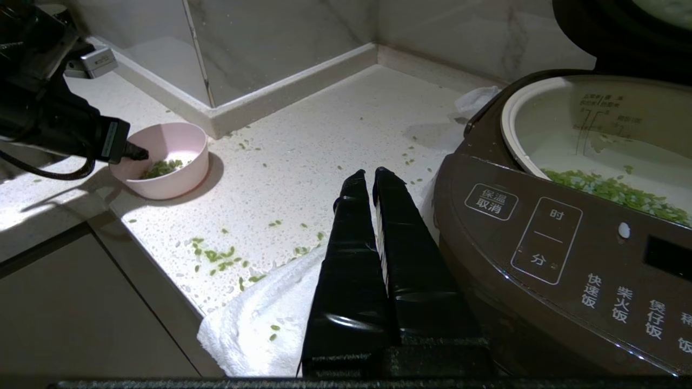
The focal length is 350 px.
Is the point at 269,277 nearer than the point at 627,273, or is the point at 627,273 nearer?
the point at 627,273

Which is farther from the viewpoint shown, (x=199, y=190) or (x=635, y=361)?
(x=199, y=190)

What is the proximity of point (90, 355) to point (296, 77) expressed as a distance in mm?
603

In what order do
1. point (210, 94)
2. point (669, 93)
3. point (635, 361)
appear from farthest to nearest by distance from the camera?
point (210, 94)
point (669, 93)
point (635, 361)

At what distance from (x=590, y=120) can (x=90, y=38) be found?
91.9 centimetres

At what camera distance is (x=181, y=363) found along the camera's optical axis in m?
0.786

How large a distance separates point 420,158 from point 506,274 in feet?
1.270

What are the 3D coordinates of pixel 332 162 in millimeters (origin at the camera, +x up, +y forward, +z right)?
(49, 512, -24)

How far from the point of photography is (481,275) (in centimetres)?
15.0

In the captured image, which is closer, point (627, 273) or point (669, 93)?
point (627, 273)

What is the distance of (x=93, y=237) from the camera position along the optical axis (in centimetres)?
50.8

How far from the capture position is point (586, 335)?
128 millimetres

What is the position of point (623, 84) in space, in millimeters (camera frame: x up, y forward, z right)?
(107, 336, 265)

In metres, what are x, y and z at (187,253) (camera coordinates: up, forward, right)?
(-0.065, 0.390, -0.181)

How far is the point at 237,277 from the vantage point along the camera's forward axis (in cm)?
36.7

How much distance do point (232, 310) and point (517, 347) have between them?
0.265 meters

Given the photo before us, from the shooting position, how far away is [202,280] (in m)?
0.365

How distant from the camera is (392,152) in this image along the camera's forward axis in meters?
0.532

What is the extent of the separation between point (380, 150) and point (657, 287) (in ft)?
1.373

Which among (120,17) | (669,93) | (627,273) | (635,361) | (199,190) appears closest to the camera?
(635,361)

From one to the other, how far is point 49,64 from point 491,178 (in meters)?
0.389

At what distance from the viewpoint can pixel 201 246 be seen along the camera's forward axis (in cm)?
39.8

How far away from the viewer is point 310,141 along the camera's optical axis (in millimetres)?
550
